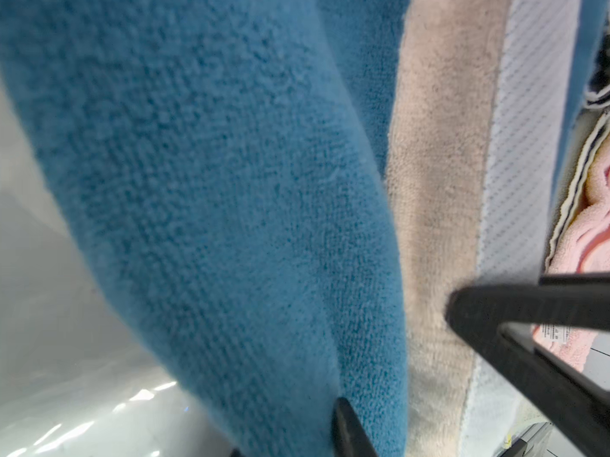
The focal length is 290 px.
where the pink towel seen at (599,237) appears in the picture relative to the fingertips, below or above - Above.
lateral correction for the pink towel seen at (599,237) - Right.
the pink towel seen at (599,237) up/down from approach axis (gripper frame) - Down 34 millimeters.
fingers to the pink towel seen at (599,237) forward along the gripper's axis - 196 millimeters.
